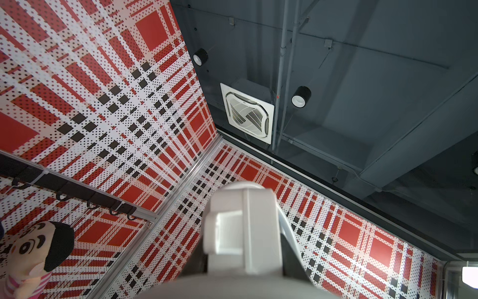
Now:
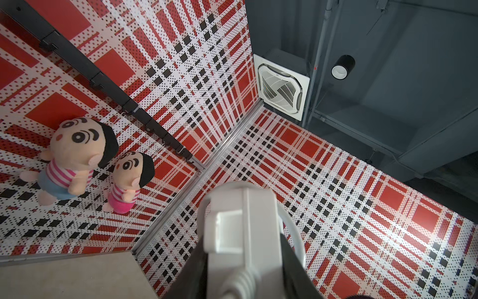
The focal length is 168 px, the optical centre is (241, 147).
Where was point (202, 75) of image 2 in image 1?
[141, 122]
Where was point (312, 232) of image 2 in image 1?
hidden
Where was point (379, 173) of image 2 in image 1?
[335, 207]
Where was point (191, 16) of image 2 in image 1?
[118, 67]
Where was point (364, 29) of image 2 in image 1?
[317, 63]
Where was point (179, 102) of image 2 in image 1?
[112, 154]
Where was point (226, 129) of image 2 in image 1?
[181, 170]
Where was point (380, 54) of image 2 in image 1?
[332, 83]
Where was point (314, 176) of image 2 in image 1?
hidden
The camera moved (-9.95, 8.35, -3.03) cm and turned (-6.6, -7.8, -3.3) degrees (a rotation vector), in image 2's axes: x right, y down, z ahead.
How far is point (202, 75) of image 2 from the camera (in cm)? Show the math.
Match in image 1: (141, 122)
Lens distortion: small
Without the rotation = (141, 122) rotated by (6.6, 7.8, 3.3) degrees = (170, 99)
Disparity in x = 170 − 202 = -32 px
Pixels from centre = 170 − 241 = -71 px
Depth = (focal length × move right − pixels from centre × move ahead) ÷ disparity = (168 × (-9.95) − (-71) × (-3.03)) ÷ (-32) = (-1671.6 − 215.13) ÷ (-32) = -1886.73 ÷ (-32) = 59.0 cm
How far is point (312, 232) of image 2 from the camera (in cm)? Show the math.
Match in image 1: hidden, so can't triangulate
Estimated depth ≈ 68.3 cm
